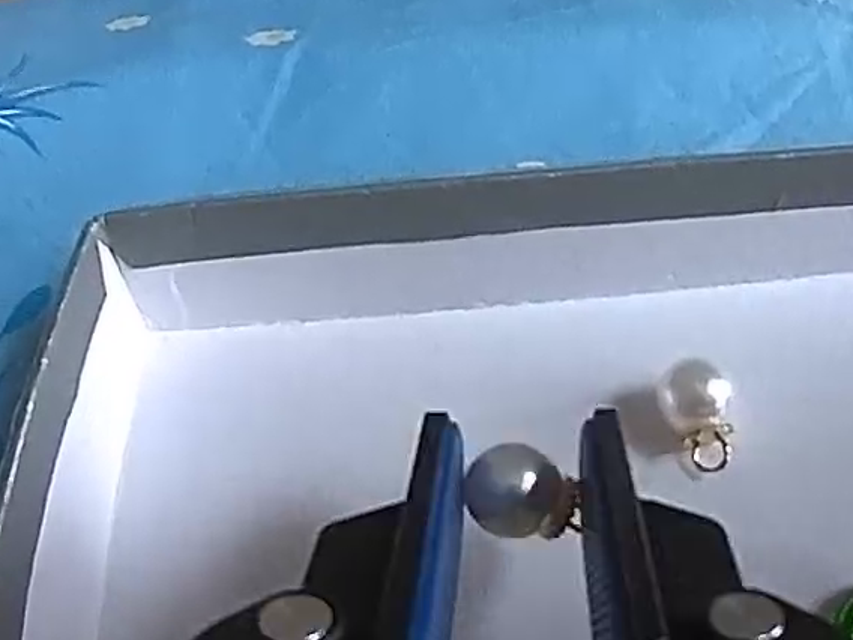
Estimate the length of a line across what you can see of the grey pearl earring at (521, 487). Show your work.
Actual size ≈ 1.3 cm
Endpoints: (521, 443), (521, 540)
Size in pixels = 540 - 443 = 97 px
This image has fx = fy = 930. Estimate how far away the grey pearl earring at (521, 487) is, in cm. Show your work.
Depth = focal length × actual size / size in pixels = 930 × 1.3 / 97 = 12.5 cm
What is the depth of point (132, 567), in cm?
13.6
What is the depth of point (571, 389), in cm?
16.2
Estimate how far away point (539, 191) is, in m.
0.163
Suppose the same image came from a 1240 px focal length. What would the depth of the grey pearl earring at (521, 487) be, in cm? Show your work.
Depth = focal length × actual size / size in pixels = 1240 × 1.3 / 97 = 16.6 cm
